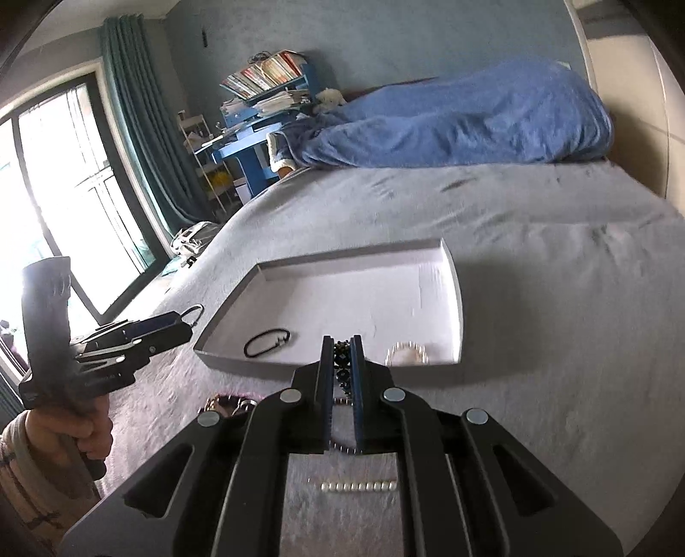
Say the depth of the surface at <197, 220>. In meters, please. 1.799 meters
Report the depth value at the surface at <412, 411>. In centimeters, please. 6.5 centimeters
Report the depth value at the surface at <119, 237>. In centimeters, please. 150.6 centimeters
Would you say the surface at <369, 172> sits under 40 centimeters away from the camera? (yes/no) No
